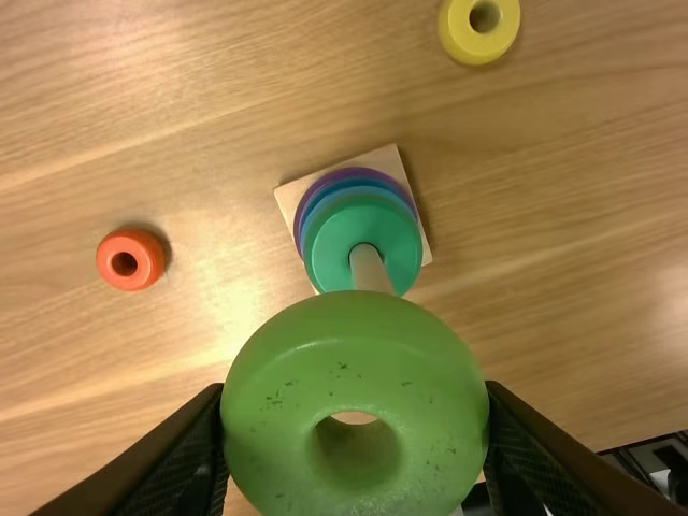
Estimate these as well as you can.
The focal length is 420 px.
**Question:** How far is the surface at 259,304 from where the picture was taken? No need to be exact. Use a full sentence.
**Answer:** The image puts the surface at 259,304 at a depth of 312 mm.

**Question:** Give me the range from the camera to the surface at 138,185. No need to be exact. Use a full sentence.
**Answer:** In camera coordinates, the surface at 138,185 has a depth of 286 mm.

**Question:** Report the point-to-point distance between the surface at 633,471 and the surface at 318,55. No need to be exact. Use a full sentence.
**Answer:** Taking depth into account, the surface at 633,471 and the surface at 318,55 are 435 mm apart.

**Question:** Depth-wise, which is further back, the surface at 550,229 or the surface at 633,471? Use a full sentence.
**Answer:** Of the surface at 550,229 and the surface at 633,471, the one with the larger depth is the surface at 633,471.

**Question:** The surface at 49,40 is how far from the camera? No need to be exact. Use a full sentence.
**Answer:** The range from the camera to the surface at 49,40 is 260 mm.

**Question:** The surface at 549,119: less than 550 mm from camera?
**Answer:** Yep.

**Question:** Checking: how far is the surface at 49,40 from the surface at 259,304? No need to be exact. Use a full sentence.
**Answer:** As the crow flies, the surface at 49,40 to the surface at 259,304 is 216 mm.

